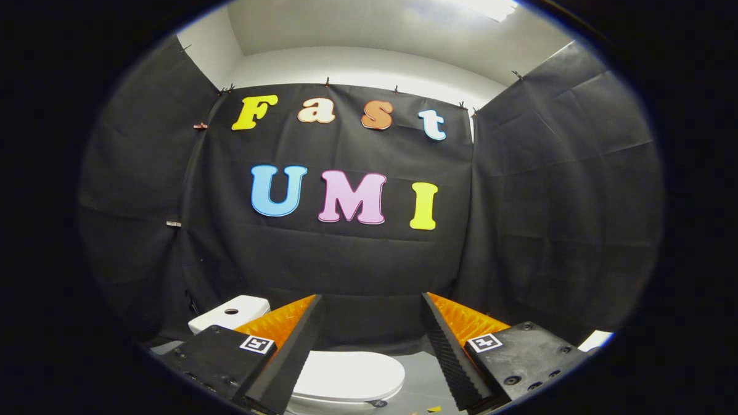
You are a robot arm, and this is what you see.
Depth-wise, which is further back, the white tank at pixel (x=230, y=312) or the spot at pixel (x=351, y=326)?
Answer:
the spot at pixel (x=351, y=326)
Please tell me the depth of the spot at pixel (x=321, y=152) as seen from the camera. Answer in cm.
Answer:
114.7 centimetres
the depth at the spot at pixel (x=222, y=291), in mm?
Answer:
900 millimetres
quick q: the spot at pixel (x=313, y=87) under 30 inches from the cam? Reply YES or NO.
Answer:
NO
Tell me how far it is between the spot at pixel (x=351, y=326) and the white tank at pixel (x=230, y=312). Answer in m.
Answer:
0.770 metres
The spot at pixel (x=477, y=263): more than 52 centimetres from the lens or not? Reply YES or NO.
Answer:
YES
